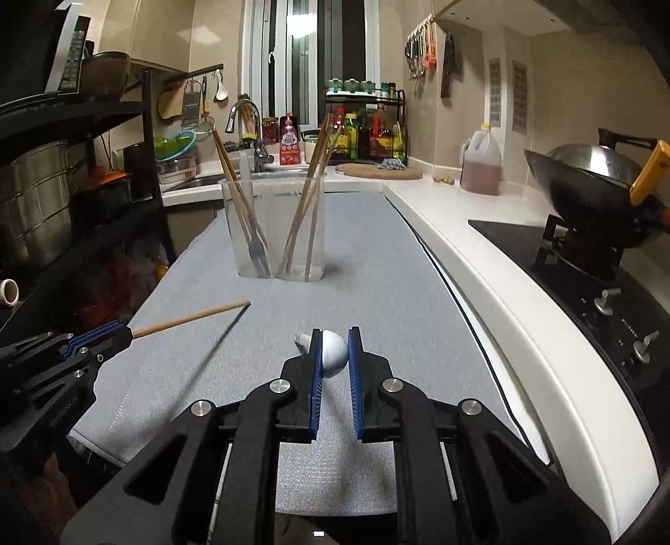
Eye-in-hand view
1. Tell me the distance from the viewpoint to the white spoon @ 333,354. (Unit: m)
0.118 meters.
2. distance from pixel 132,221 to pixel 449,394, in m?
0.926 meters.
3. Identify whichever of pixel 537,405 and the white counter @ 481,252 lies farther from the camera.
The white counter @ 481,252.
